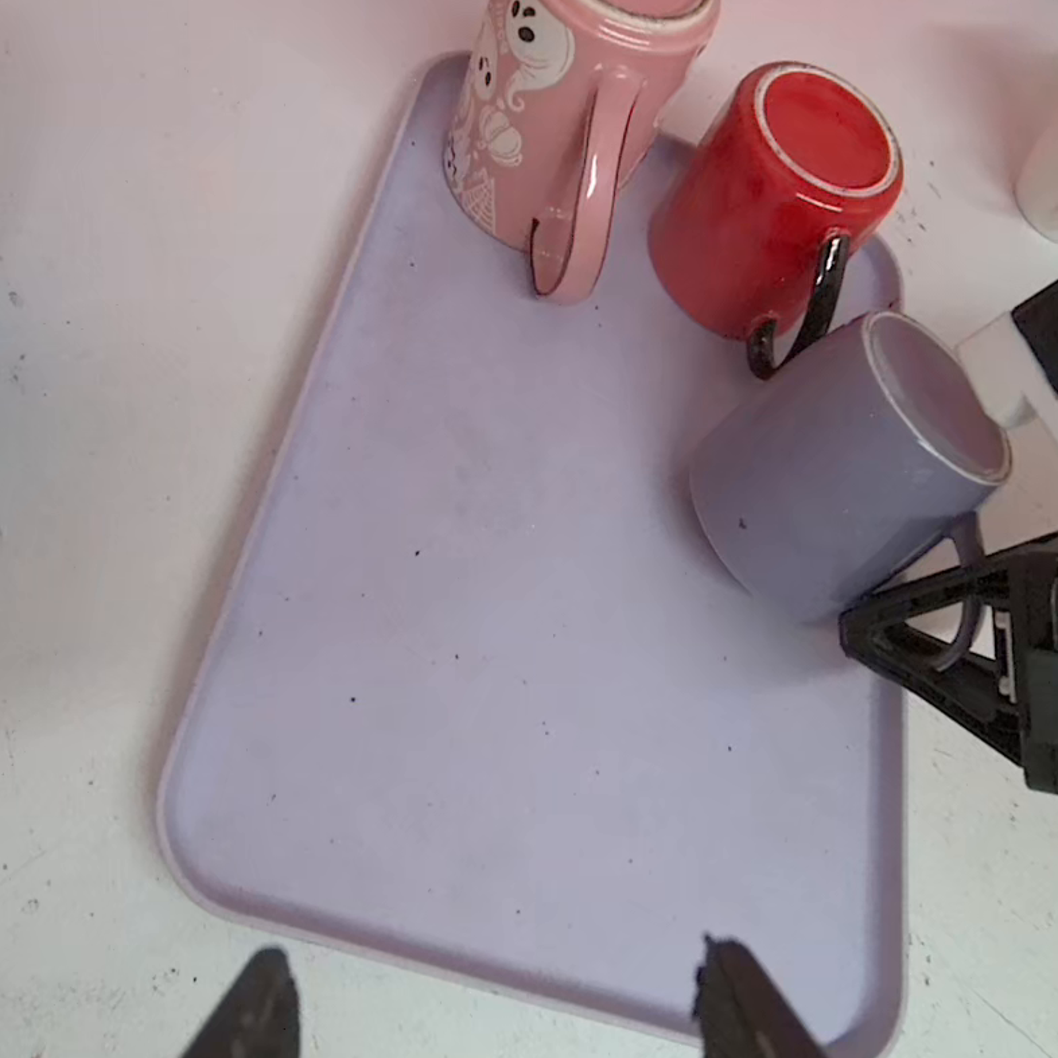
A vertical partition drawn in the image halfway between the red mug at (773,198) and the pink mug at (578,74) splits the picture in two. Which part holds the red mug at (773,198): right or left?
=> Right
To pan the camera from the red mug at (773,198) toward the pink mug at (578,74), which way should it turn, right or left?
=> Left
